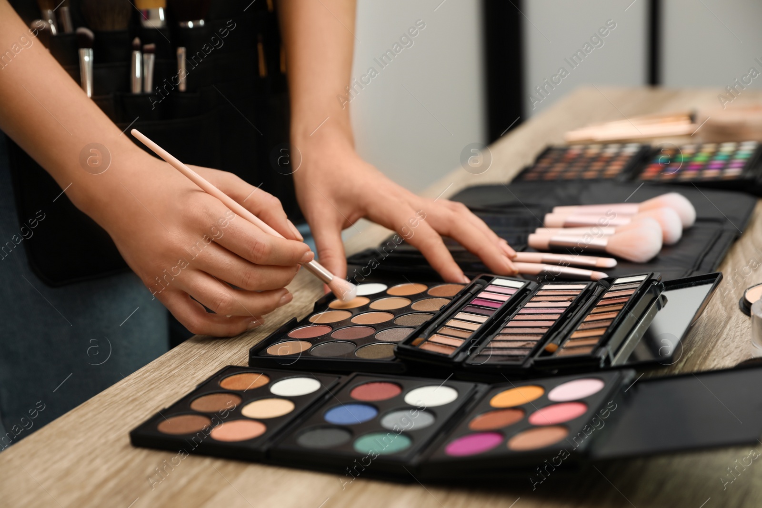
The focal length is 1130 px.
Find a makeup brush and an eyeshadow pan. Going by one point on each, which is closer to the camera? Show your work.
Makeup brush: pixel (241, 211), depth ≈ 76.1 cm
Eyeshadow pan: pixel (537, 438), depth ≈ 60.1 cm
Compare the depths: 60.1 < 76.1
Closer to the camera: eyeshadow pan
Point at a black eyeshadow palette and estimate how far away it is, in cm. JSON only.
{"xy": [354, 329], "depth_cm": 78.1}
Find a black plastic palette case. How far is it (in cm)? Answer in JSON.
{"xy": [561, 325], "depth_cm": 72.8}
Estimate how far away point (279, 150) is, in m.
0.999
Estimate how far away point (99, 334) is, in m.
0.908
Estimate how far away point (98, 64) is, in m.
0.893
